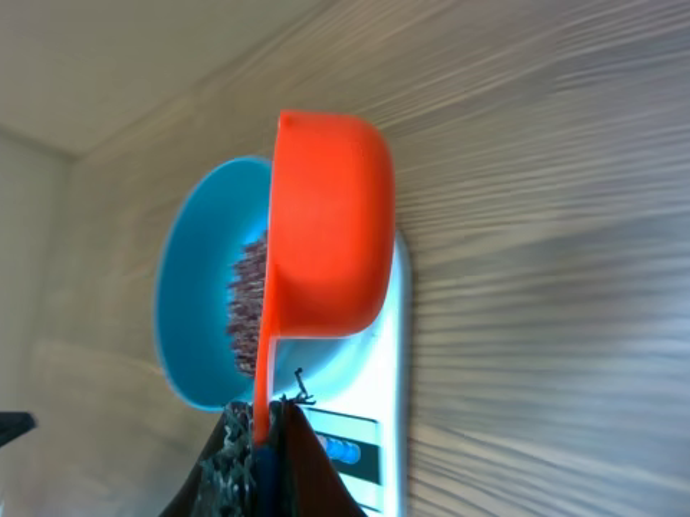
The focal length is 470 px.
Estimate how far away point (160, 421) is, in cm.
51.5
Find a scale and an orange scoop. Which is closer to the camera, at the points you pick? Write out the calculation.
Scale: at (355, 372), depth ≈ 30.6 cm
Orange scoop: at (332, 196), depth ≈ 10.1 cm
Depths: 10.1 < 30.6
Closer to the camera: orange scoop
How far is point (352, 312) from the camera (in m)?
0.104
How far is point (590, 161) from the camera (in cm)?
25.0
